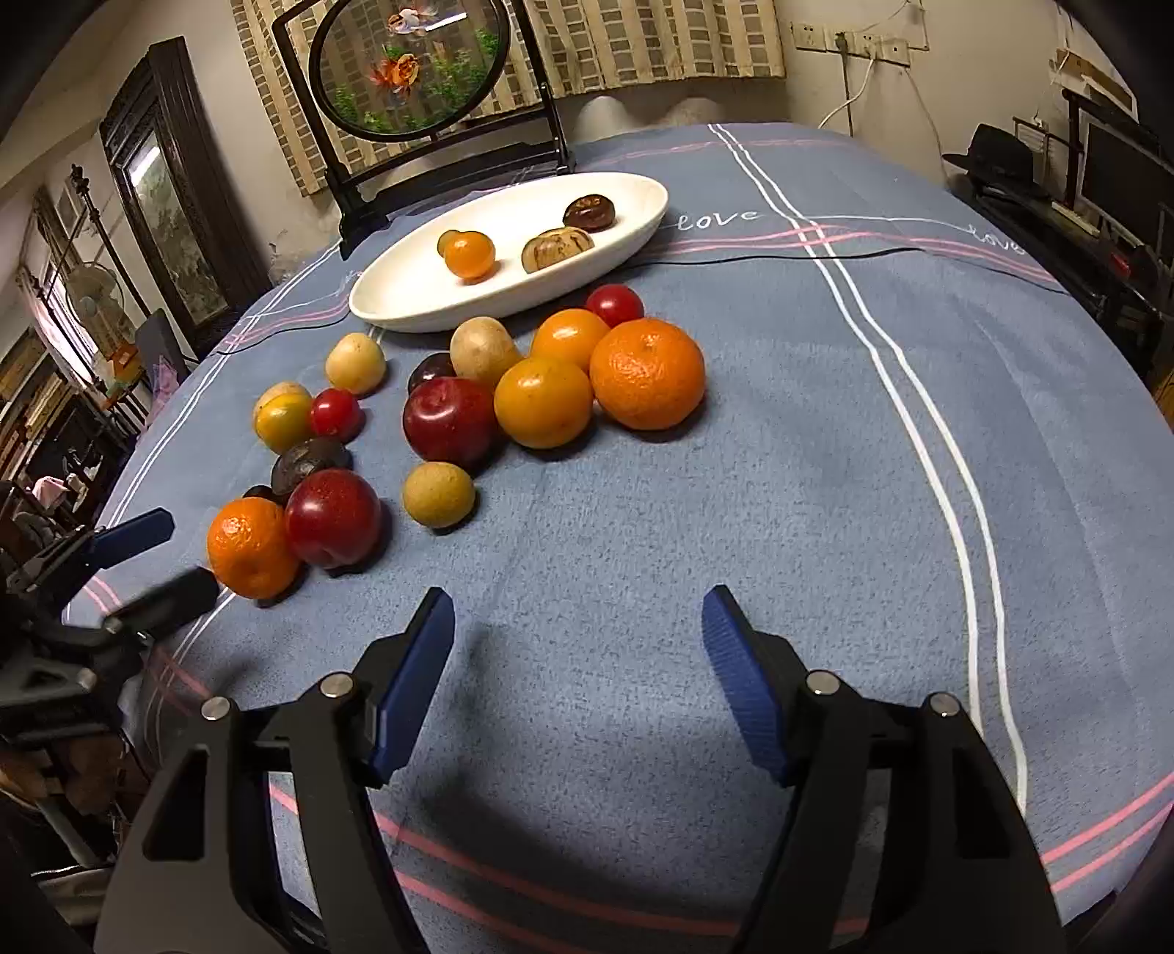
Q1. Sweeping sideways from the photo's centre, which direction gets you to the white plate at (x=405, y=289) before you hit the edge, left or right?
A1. Left.

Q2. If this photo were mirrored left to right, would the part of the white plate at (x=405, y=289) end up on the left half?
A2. No.

